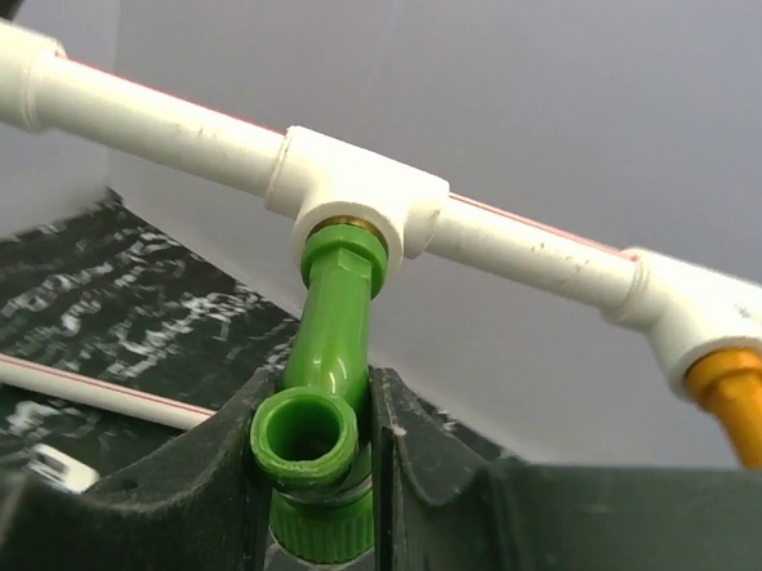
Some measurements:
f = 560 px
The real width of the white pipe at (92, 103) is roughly 2.4 cm.
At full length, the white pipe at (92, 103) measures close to 8.5 cm.
